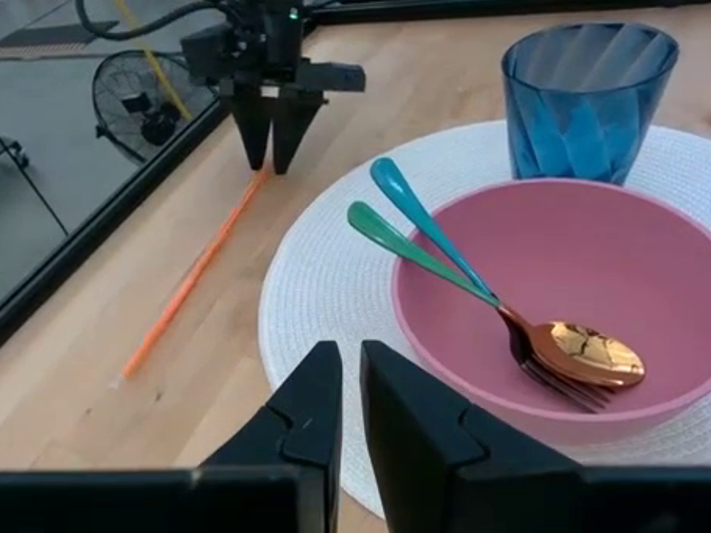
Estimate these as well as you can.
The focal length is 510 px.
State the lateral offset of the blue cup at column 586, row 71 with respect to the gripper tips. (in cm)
right 17 cm
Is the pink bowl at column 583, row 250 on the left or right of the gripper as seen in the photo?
right
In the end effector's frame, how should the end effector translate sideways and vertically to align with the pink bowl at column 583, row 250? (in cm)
right 15 cm / down 3 cm
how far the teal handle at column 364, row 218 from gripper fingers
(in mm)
about 163 mm
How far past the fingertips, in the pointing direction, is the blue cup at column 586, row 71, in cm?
about 25 cm
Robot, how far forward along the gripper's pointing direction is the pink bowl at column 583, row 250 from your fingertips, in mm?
about 170 mm
